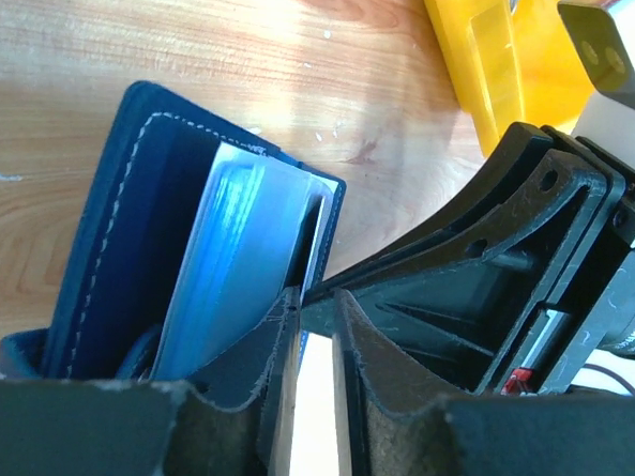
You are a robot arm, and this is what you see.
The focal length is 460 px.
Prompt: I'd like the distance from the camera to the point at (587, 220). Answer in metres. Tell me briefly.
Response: 0.146 metres, roughly.

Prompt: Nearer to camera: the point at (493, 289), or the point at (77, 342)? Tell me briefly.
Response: The point at (77, 342) is the nearer one.

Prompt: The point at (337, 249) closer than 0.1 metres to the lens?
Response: No

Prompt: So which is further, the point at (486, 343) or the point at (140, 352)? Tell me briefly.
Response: The more distant is the point at (486, 343).

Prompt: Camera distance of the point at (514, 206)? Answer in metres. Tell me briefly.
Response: 0.161 metres or so.

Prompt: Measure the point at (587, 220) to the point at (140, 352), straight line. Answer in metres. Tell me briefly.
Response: Roughly 0.140 metres in a straight line.

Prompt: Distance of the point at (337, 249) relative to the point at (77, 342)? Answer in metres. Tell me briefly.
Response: Around 0.135 metres.

